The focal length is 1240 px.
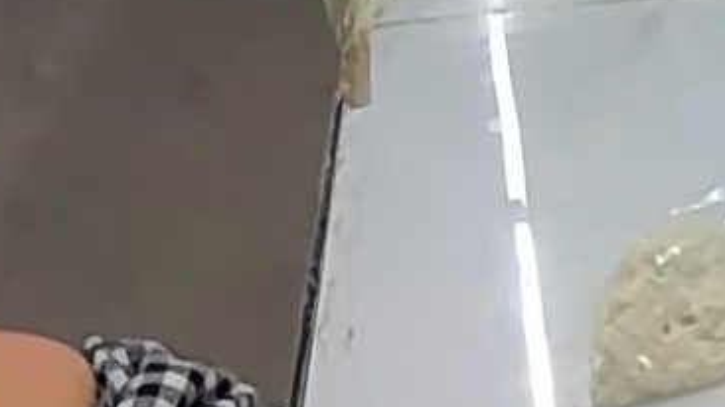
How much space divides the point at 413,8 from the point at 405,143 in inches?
4.40

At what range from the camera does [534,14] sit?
58.0 centimetres

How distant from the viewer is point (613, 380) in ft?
1.179

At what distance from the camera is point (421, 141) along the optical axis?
52.6 cm

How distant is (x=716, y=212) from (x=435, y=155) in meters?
0.167

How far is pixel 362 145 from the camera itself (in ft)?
1.762

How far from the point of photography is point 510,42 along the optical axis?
0.574 meters

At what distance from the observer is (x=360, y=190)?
0.535 metres

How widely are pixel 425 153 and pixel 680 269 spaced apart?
0.173 m

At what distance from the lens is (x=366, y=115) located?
1.788 ft

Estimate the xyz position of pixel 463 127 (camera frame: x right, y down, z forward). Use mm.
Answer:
(42, -32, 516)

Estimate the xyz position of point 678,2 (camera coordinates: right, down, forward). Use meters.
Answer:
(0.149, -0.095, 0.576)

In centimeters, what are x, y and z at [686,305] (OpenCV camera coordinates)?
(9.7, 3.1, 36.3)

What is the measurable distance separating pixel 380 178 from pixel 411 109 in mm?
33

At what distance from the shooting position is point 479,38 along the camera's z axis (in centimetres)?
60.2

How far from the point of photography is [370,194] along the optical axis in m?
0.532
